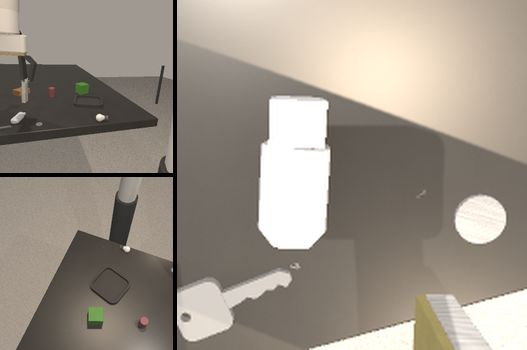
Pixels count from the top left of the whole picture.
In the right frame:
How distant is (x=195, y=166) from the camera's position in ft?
0.665

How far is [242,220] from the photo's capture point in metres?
0.211

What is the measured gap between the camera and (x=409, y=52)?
20.2 centimetres

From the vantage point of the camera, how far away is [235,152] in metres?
0.203

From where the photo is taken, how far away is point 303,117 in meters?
0.191
